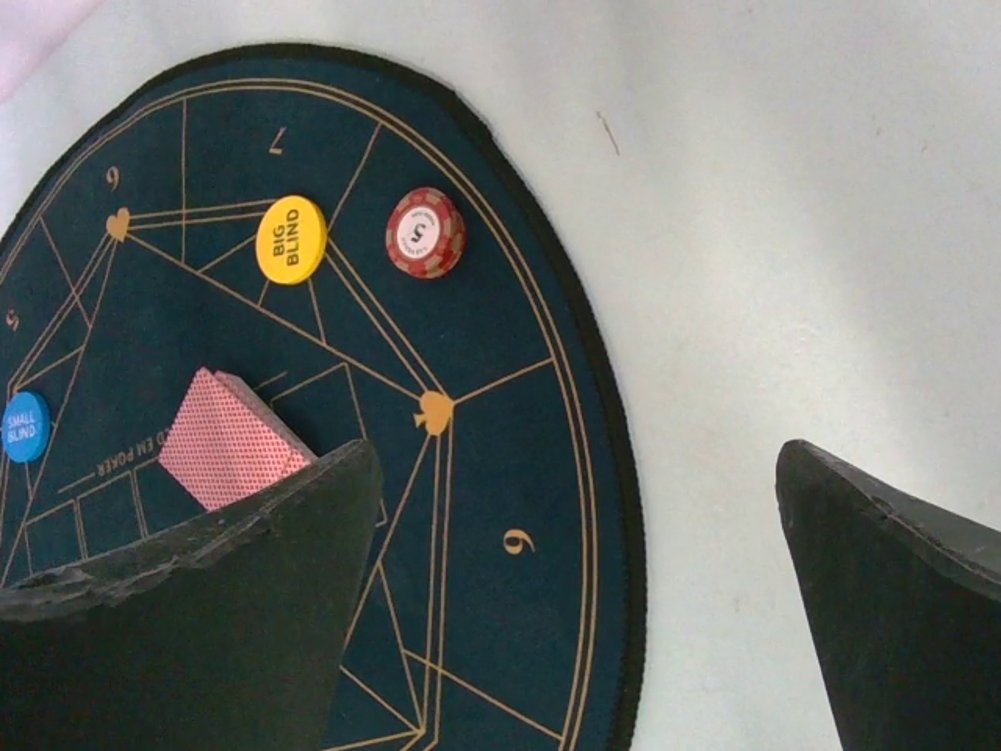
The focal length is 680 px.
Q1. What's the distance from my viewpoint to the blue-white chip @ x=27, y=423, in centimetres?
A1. Close to 47.2 cm.

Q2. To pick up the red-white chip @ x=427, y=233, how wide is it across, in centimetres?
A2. Looks like 4.3 cm.

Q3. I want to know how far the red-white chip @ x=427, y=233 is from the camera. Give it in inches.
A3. Estimated at 13.0 in.

